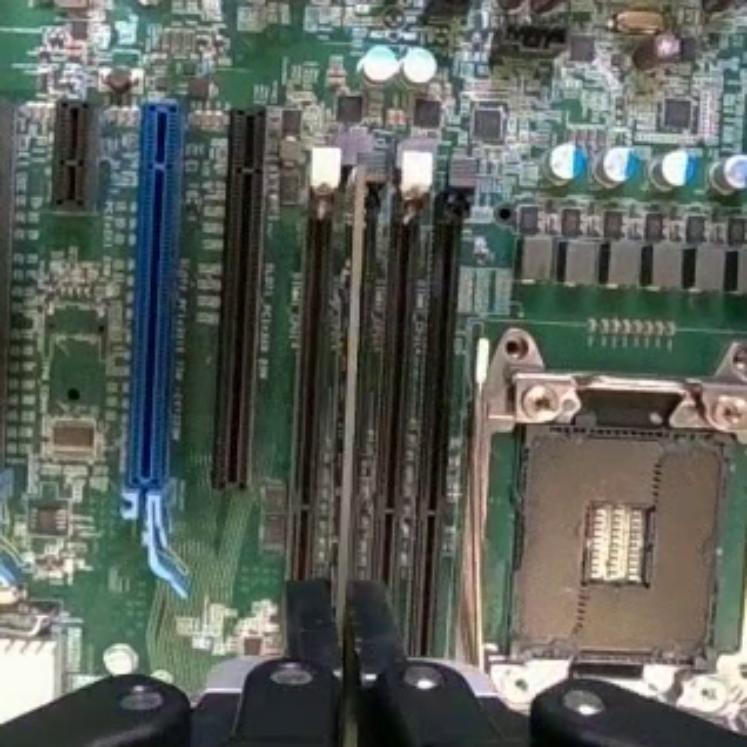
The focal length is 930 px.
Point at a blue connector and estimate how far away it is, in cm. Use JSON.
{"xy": [160, 130], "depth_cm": 21.5}
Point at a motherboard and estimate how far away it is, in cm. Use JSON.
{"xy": [172, 276], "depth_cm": 22.0}
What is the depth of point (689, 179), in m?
0.223
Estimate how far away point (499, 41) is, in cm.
21.6
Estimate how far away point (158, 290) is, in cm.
21.4
